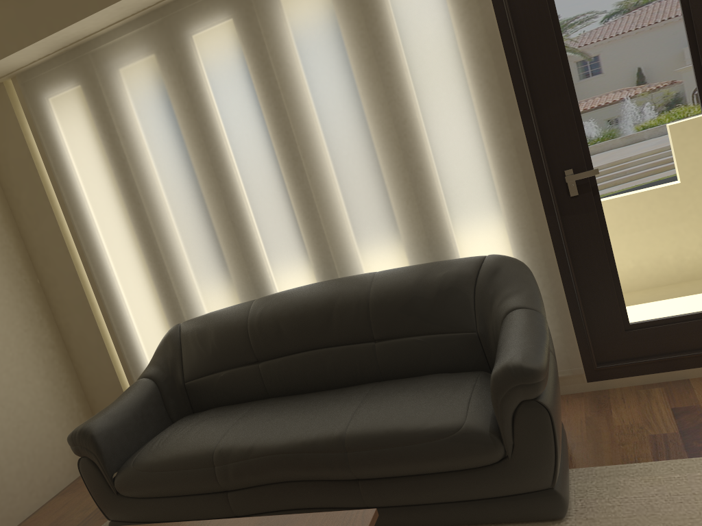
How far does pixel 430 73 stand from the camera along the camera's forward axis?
2.98 meters

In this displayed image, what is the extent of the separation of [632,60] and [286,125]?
1.71 meters

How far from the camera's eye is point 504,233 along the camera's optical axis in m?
3.06

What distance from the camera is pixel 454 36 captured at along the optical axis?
9.50ft

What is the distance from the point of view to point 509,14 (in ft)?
9.22

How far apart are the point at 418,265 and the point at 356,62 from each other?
42.3 inches

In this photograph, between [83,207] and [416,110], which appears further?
[83,207]

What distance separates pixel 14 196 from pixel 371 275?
258 centimetres

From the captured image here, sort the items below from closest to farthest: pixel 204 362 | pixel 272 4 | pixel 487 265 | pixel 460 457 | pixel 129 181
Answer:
pixel 460 457 < pixel 487 265 < pixel 272 4 < pixel 204 362 < pixel 129 181

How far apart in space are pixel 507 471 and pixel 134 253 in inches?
104

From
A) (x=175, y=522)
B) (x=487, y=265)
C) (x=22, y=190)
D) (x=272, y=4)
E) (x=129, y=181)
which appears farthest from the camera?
(x=22, y=190)

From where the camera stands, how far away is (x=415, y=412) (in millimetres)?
2456

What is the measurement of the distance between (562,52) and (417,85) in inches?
27.1

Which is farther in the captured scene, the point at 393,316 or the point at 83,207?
the point at 83,207

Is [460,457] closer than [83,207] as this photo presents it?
Yes

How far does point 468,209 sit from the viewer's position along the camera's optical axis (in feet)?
10.1

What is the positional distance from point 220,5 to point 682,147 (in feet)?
7.89

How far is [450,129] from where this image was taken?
302cm

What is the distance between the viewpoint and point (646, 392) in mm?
2970

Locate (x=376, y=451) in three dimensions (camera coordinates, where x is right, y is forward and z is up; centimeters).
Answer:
(10, 241, -75)

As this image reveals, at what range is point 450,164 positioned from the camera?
306 centimetres

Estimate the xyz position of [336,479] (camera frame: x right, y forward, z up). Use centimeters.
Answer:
(-6, 252, -90)

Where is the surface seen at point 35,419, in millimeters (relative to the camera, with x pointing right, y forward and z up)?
(-2036, 3920, -1010)
